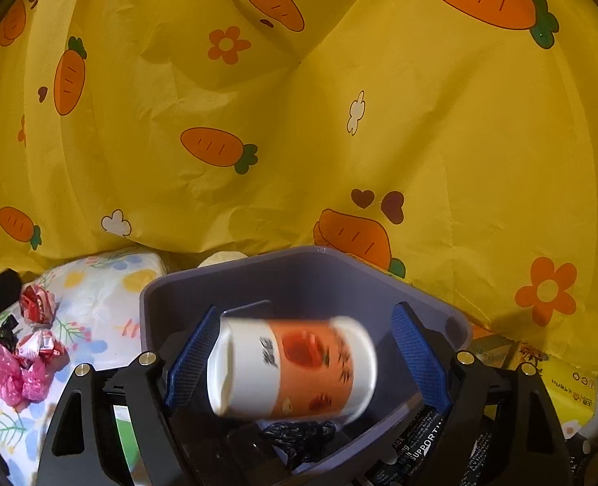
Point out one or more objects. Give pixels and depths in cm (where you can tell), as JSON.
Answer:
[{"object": "grey bin", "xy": [306, 270], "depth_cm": 32.2}, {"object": "blurred paper cup", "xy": [294, 369]}]

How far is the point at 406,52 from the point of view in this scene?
0.231 metres

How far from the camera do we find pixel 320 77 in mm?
386

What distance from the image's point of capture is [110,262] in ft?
1.278

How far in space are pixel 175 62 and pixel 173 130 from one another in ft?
0.501

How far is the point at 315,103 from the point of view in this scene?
41.9 cm

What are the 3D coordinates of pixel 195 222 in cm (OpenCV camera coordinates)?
(-22.2, -4.4, 50.2)

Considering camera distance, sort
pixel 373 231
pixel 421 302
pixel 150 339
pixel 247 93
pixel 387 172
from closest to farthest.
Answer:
pixel 150 339, pixel 421 302, pixel 387 172, pixel 373 231, pixel 247 93

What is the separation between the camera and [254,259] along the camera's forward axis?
290 mm

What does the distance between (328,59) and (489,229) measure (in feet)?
1.236

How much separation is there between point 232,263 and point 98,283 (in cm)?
28.3

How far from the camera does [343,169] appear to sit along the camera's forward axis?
0.377m

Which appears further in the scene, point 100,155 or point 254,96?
point 254,96

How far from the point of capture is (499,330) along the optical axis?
226 mm

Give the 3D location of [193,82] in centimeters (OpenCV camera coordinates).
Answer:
(-21.4, -32.4, 39.6)

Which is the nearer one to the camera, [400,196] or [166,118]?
[400,196]

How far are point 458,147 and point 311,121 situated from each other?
0.290 metres

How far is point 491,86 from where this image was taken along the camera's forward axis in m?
0.165
